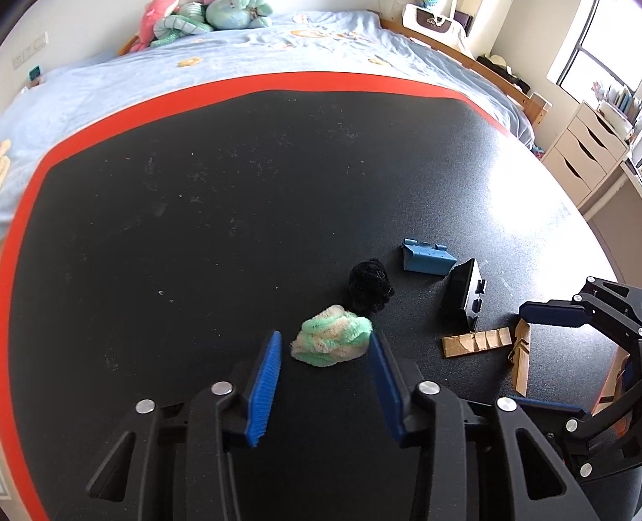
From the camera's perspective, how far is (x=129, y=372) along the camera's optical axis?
10.4cm

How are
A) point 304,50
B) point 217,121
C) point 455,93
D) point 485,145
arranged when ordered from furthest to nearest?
1. point 304,50
2. point 455,93
3. point 485,145
4. point 217,121

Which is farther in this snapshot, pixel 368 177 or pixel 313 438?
pixel 368 177

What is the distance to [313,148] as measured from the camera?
0.208m

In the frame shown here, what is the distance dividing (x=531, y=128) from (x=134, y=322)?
3.390ft

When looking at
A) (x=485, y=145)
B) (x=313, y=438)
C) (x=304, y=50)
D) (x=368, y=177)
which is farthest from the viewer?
(x=304, y=50)

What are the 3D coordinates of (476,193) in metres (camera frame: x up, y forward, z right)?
(0.066, 0.215, 0.147)

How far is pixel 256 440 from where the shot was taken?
6.6cm

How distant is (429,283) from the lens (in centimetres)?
15.6

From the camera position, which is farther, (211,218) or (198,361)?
(211,218)

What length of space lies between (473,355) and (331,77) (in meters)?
0.371

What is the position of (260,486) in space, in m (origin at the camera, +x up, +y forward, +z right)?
(-0.104, 0.087, -0.029)

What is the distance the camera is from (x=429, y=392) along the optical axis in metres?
0.071

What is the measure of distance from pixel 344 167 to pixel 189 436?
198 mm

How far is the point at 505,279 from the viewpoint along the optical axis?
0.550 feet

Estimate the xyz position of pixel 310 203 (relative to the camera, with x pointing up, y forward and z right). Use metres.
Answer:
(0.039, 0.176, -0.007)

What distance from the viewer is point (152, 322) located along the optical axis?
0.120 meters

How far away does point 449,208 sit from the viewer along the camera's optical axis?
0.196 m

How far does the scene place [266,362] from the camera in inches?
3.70

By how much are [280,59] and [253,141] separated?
496 millimetres

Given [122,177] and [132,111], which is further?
[132,111]

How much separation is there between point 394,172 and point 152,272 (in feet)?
0.637

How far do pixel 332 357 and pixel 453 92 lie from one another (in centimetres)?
52.0
